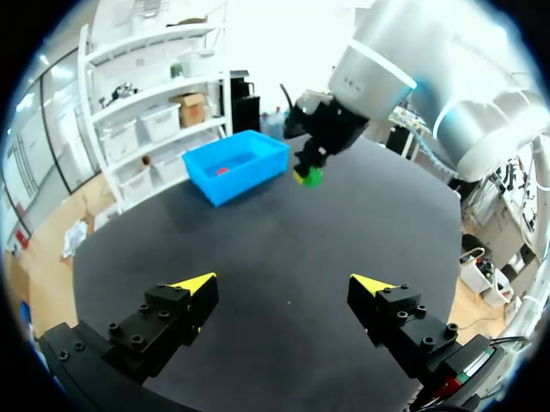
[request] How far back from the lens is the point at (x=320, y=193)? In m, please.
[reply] approximately 0.423 metres
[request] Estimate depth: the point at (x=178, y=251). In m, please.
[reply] approximately 0.283 metres
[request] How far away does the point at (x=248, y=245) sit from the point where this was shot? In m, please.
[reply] approximately 0.307 metres
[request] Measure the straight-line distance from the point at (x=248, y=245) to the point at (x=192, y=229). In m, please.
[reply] approximately 0.119 metres
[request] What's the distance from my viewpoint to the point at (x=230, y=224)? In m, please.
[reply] approximately 0.338 metres
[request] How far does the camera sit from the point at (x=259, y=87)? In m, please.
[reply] approximately 1.885 metres
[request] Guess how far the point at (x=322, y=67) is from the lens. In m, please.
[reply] approximately 2.300 metres
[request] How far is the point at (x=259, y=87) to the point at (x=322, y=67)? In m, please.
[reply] approximately 1.353 metres
